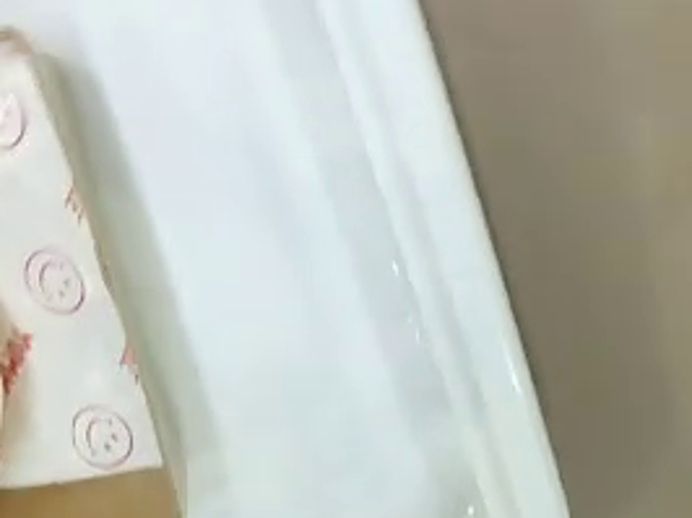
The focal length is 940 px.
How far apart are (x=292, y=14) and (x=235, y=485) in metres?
0.112

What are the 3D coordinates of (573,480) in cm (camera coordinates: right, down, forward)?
(5.9, 5.7, 23.6)

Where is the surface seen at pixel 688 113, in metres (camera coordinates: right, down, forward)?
(0.080, -0.034, 0.209)

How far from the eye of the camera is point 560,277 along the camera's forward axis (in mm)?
220

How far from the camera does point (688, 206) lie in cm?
21.5

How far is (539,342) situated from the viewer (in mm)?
225

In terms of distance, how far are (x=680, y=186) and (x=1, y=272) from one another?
161 mm

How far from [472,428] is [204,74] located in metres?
0.102

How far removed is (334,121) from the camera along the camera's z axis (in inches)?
7.98

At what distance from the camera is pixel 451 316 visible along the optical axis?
0.210 meters

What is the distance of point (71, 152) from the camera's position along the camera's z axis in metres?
0.203

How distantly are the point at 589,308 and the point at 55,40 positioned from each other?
13.8 cm

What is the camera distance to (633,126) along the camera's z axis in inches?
8.28

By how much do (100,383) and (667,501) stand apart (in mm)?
150

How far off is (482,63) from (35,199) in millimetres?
105

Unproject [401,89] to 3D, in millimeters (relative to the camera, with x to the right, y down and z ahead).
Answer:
(12, -36, 198)

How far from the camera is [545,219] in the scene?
0.711 feet

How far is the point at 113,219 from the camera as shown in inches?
8.20
